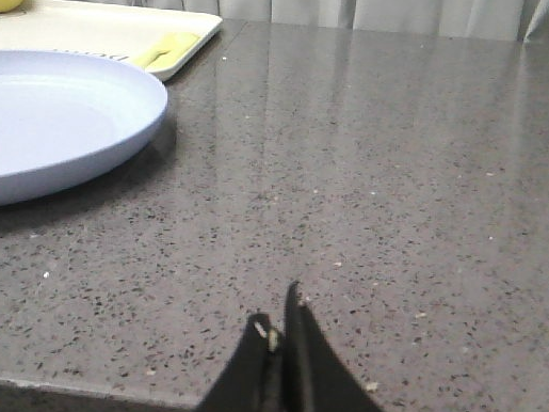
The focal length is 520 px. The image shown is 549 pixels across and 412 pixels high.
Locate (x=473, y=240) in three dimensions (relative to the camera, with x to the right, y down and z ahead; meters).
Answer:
(0.103, 0.018, 0.274)

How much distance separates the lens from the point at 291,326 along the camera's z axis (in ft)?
0.339

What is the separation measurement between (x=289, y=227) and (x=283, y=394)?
0.179 metres

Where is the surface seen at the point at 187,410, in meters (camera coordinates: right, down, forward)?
(-0.029, 0.069, 0.177)

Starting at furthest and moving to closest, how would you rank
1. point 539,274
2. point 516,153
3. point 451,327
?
point 516,153
point 539,274
point 451,327

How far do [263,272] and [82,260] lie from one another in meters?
0.083

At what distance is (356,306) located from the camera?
0.735 feet

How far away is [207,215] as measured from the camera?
0.281m

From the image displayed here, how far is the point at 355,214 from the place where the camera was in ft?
0.955

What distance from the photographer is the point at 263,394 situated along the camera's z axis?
82 mm

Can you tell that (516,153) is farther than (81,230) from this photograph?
Yes

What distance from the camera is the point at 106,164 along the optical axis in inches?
11.09

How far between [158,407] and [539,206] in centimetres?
24.5

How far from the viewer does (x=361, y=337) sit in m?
0.209

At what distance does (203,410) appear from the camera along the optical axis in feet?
0.251

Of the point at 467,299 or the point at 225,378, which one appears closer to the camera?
the point at 225,378

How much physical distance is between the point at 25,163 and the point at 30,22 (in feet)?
1.252

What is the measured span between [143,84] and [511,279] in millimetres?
273

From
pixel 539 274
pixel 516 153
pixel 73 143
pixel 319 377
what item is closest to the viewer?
pixel 319 377

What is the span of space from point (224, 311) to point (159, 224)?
7.4 cm

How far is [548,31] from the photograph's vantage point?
2.302 ft

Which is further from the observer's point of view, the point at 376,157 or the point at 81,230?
the point at 376,157

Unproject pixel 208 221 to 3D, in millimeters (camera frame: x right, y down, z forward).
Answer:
(-35, 8, 276)
